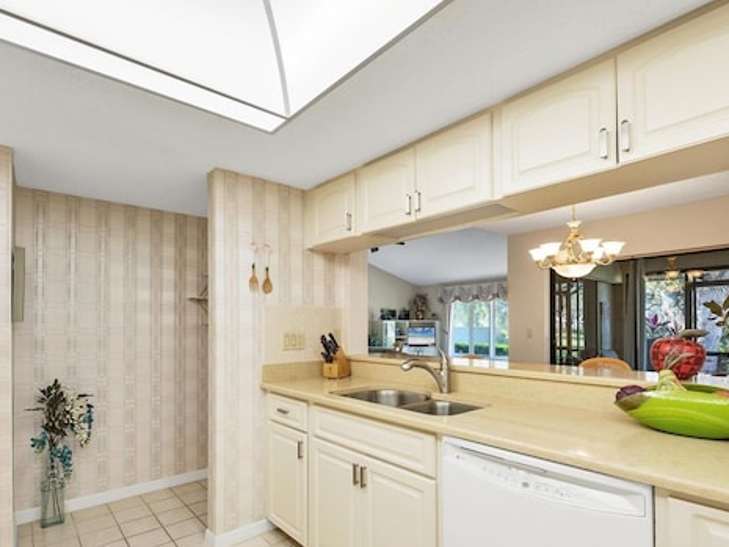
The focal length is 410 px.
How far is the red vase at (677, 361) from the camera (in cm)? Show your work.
Edge pixels: (649, 356), (706, 356)
Real size ≈ 20.0 cm
Apparent size = 706 - 649 = 57 px
Depth = focal length × real size / apparent size = 410 × 20.0 / 57 = 143.9 cm
